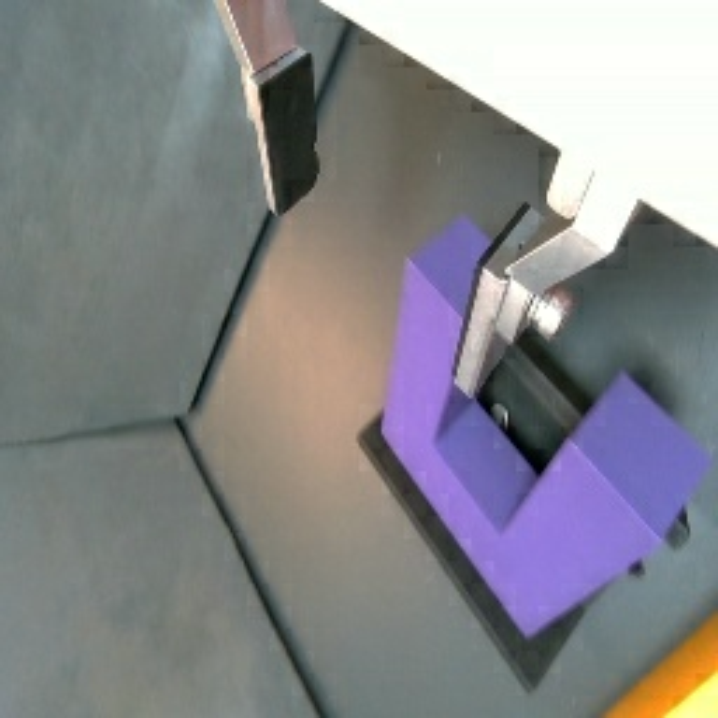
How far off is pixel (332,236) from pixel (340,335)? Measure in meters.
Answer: 0.050 m
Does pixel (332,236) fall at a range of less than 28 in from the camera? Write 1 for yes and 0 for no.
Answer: 1
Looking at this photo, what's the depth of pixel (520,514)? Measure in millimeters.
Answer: 163 mm
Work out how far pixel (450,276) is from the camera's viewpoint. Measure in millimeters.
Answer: 156 mm
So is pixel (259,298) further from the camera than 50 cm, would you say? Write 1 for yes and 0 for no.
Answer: 0
